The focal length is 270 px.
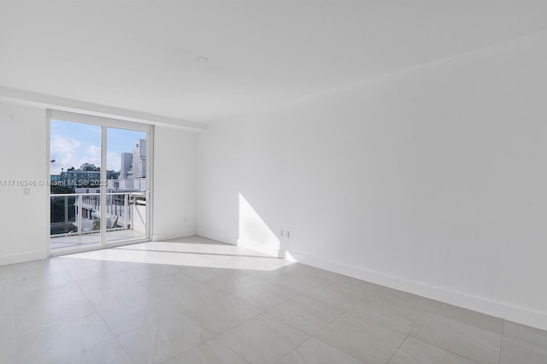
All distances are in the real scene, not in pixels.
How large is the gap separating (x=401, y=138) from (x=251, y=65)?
6.38 feet

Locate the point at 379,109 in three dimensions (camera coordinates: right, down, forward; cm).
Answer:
(133, -91, 342)

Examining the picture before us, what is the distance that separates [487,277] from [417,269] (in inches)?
25.4

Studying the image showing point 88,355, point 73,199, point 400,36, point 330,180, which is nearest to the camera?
point 88,355

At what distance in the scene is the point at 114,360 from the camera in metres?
1.97

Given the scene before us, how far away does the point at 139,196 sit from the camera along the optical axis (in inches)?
236

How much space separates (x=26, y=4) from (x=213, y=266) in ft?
11.4

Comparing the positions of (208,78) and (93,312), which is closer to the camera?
(93,312)

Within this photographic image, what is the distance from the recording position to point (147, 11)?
2.12 metres

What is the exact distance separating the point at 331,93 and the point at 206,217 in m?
3.89

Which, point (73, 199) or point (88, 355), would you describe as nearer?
point (88, 355)

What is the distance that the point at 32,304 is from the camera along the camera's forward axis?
2.85 metres

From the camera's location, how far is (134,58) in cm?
287

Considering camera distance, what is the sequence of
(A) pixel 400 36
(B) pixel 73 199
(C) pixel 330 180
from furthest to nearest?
(B) pixel 73 199
(C) pixel 330 180
(A) pixel 400 36

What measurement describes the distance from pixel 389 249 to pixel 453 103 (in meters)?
1.78

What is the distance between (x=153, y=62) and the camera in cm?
296

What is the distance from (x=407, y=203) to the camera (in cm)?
320

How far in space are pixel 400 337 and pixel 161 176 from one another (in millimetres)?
5175

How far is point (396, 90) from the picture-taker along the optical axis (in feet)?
10.7

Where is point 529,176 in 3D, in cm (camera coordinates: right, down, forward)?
(232, -5, 245)

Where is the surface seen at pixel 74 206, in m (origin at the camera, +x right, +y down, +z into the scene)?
(-3.67, 0.45, 5.06)

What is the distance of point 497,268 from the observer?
8.55 ft
